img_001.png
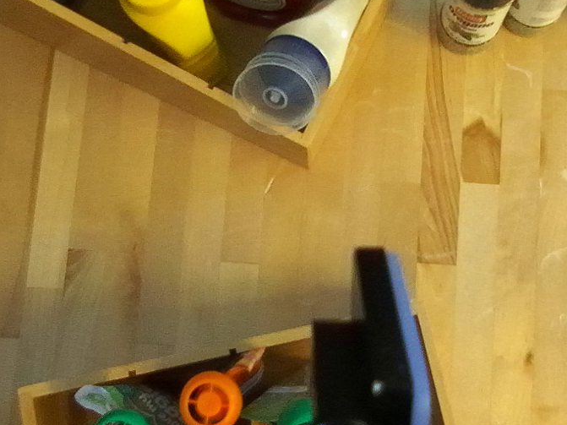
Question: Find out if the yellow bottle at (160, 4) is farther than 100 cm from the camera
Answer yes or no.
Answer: No.

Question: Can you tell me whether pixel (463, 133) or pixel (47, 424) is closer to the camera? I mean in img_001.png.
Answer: Pixel (47, 424).

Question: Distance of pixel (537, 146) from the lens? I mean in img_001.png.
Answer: Approximately 64.4 cm.

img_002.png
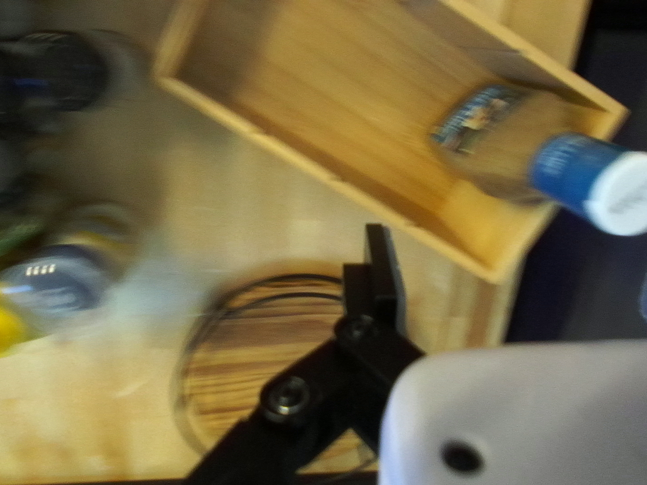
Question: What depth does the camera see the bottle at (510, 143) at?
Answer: Approximately 30.8 cm.

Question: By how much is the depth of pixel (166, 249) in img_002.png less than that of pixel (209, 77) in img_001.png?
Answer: 18.8 cm.

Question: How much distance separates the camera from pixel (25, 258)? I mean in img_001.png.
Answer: Approximately 64.9 cm.

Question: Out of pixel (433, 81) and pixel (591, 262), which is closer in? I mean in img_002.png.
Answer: Pixel (433, 81).

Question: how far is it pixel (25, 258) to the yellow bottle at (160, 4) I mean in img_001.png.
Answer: Approximately 23.0 cm.

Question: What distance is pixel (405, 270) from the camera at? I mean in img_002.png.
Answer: Approximately 47.7 cm.

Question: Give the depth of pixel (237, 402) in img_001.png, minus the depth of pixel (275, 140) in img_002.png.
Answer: 12.6 cm.

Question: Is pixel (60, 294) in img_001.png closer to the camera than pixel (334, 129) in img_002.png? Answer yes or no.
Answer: No.

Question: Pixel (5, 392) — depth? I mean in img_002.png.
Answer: Approximately 48.0 cm.

